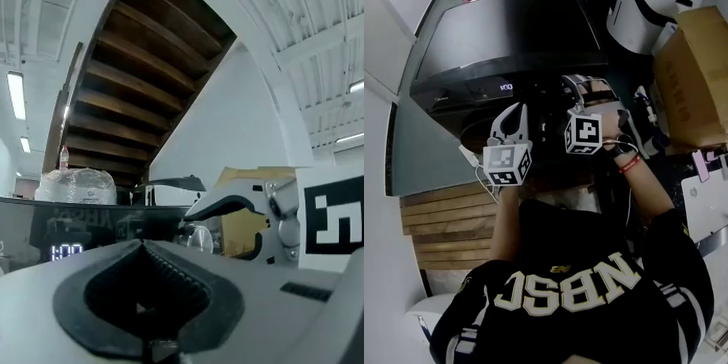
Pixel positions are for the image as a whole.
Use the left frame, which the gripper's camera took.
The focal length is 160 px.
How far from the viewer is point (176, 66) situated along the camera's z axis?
139.7 centimetres

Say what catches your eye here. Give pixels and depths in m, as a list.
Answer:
- staircase [147,75]: 1.320 m

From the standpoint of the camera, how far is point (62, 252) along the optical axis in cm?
11.9

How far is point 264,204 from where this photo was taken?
0.519 feet

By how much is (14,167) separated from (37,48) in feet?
12.309

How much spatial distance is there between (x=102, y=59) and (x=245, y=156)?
1539 mm

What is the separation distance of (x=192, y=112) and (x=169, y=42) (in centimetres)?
85.2

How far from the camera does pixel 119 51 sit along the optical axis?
3.157ft

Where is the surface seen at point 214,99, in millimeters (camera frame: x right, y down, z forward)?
(395, -886, 1637)

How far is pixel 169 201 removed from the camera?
1251 mm

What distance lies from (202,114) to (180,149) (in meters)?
0.494

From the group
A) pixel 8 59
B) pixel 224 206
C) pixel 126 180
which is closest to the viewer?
pixel 224 206

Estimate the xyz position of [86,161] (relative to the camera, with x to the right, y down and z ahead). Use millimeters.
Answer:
(-1153, -236, 1667)

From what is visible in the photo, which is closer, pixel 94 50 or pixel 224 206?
pixel 224 206

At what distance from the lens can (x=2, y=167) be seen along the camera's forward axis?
2.077m

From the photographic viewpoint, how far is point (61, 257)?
4.63 inches

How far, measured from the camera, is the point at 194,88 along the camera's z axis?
5.301ft
